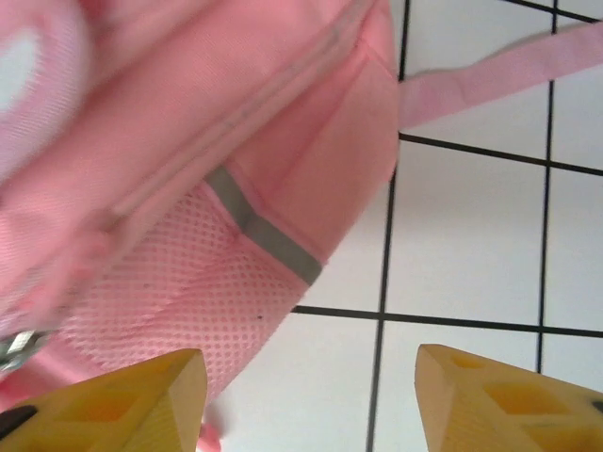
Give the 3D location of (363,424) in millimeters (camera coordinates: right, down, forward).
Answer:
(32, 102, 194)

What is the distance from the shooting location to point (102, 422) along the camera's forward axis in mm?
60

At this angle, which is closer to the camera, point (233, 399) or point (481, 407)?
point (481, 407)

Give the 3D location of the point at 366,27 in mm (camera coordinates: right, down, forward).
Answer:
(36, -111, 202)

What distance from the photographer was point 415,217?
0.208m

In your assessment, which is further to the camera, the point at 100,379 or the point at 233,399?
the point at 233,399

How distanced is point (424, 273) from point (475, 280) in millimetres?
32

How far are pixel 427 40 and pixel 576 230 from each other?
5.80 inches

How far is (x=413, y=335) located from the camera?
20.2cm

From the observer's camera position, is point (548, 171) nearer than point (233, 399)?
No

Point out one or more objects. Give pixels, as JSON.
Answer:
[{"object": "mesh side pocket", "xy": [161, 282]}]

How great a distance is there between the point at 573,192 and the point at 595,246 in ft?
0.119

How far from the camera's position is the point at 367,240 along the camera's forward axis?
201 millimetres

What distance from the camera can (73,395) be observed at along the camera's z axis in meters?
0.068

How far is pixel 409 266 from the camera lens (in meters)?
0.205

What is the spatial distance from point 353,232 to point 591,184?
0.527ft

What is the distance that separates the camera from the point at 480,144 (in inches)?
8.62

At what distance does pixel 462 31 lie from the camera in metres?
0.222
